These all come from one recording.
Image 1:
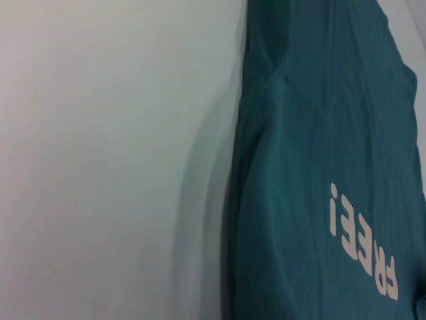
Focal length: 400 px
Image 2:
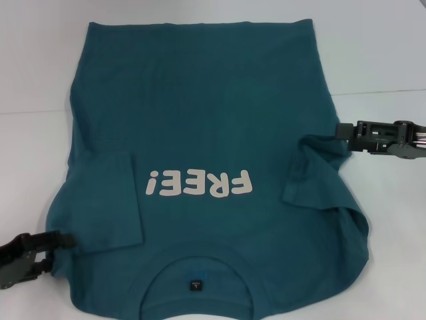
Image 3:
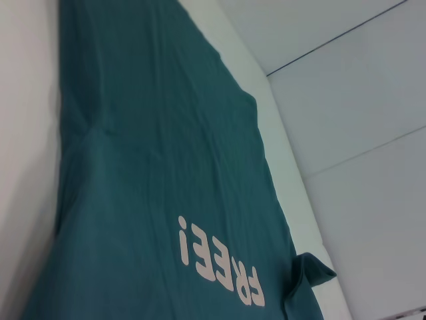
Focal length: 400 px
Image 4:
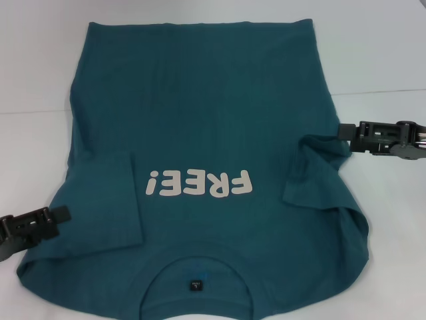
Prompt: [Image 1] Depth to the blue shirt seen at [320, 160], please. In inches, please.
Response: ~13.3in

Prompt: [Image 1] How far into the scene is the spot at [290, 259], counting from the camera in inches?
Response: ~10.1in

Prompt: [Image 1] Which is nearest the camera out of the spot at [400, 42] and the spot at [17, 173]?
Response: The spot at [17, 173]

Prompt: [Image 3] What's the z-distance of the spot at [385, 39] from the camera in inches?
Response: ~42.8in

